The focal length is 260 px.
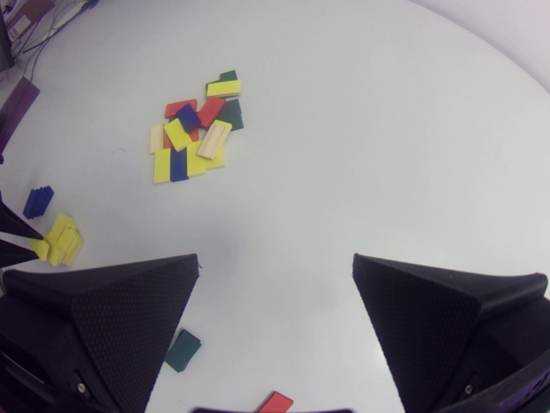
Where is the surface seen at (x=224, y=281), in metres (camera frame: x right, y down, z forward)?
(-0.048, 0.072, 0.241)

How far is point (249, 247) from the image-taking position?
249 millimetres

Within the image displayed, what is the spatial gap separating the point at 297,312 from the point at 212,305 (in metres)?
0.08

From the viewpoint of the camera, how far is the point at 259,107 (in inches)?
11.59

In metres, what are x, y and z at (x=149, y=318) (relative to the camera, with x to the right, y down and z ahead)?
(-0.041, 0.037, 0.073)

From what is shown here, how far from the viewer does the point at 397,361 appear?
0.241 ft

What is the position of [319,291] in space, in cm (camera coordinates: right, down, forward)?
(4.1, 7.8, 23.2)

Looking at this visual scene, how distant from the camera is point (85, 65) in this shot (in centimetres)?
37.1

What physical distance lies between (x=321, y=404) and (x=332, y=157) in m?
0.26

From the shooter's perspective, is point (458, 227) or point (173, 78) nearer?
point (458, 227)

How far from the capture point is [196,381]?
0.696 ft

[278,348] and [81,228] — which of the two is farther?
[81,228]

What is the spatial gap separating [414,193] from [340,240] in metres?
0.10

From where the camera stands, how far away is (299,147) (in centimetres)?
27.5

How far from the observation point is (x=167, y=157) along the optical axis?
10.96 inches

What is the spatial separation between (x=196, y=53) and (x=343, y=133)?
254 mm

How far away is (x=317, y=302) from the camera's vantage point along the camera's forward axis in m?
0.23

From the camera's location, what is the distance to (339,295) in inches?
9.03

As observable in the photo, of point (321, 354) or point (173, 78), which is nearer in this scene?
point (321, 354)

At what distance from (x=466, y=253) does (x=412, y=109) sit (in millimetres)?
186

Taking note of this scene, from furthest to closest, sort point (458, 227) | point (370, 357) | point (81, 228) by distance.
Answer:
1. point (81, 228)
2. point (458, 227)
3. point (370, 357)

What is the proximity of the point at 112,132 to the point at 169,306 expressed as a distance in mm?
319

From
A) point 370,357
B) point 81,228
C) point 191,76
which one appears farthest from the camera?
point 191,76
